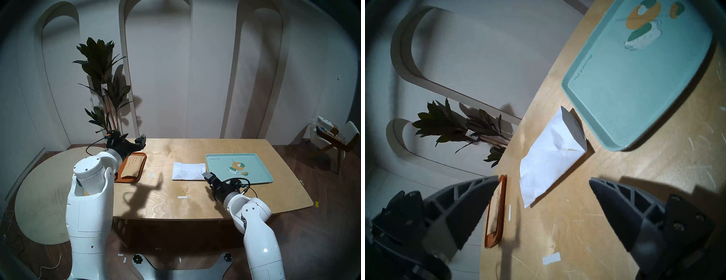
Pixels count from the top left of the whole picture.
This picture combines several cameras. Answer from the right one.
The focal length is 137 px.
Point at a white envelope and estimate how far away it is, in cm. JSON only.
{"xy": [550, 158], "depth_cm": 20.4}
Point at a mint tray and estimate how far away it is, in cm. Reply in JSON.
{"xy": [628, 88], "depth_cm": 15.2}
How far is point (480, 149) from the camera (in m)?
1.910
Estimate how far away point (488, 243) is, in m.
0.425
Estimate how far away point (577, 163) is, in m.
0.195
